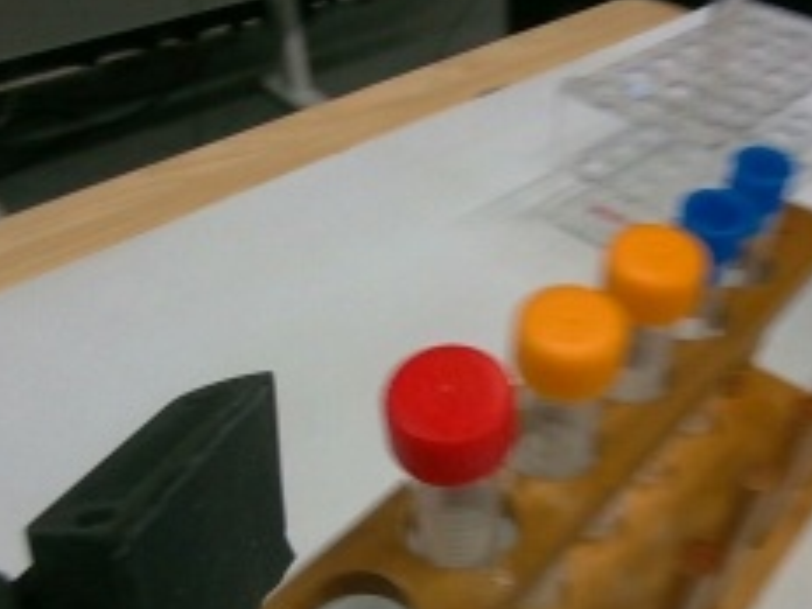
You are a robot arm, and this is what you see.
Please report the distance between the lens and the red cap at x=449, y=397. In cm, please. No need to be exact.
The red cap at x=449, y=397 sits about 11 cm away.
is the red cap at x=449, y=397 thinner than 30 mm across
Yes
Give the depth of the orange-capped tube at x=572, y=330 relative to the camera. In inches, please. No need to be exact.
Looks like 5 in.
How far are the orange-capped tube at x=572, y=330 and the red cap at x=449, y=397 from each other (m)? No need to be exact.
Approximately 0.03 m.
